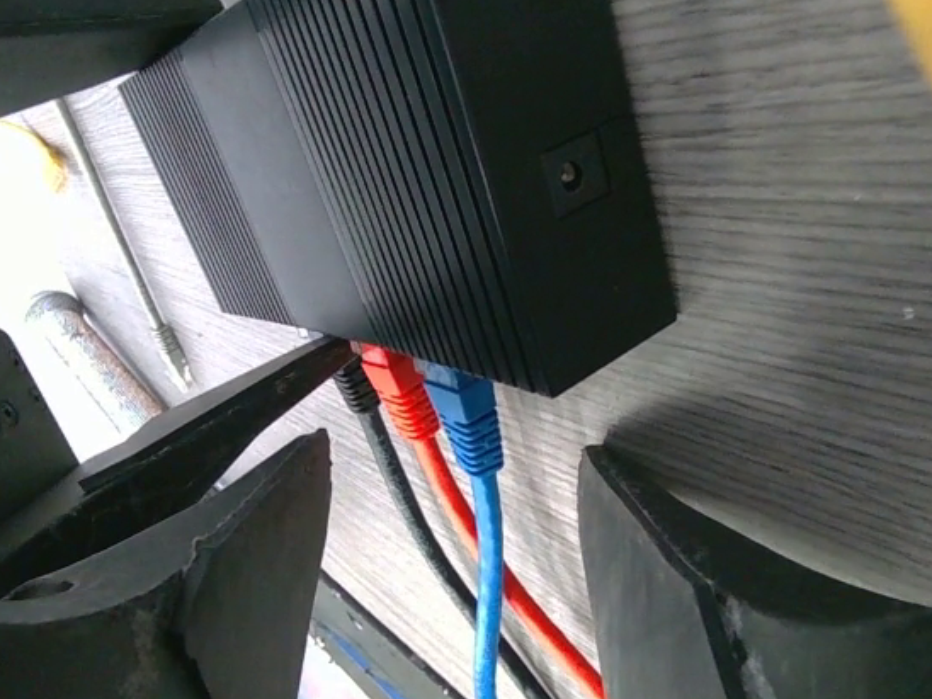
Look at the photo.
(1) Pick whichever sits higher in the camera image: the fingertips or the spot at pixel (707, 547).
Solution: The fingertips
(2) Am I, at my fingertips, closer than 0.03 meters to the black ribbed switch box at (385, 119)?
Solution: No
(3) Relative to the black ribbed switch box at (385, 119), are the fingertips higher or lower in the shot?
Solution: Lower
